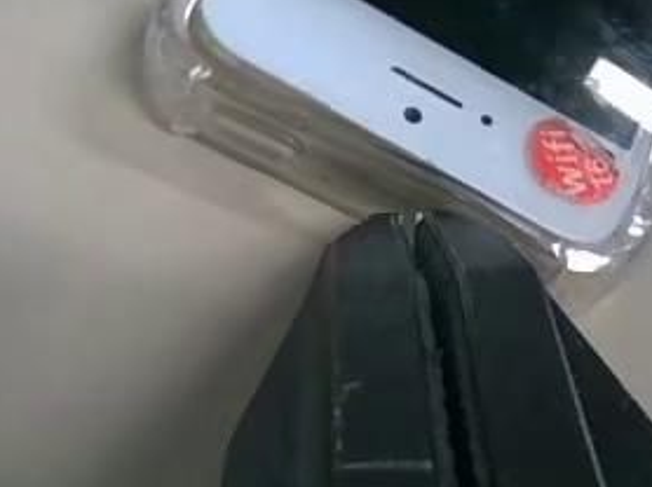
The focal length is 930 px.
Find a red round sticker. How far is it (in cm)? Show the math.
Position in the image: (573, 165)
Opposite edges: (530, 136), (611, 193)
Apparent span = √((611 − 530)² + (193 − 136)²) = 99 px
Physical span ≈ 1.1 cm
Depth = focal length × physical span / apparent span = 930 × 1.1 / 99 = 10.3 cm
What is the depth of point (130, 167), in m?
0.099
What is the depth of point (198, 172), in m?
0.102
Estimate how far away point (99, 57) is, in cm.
10.5
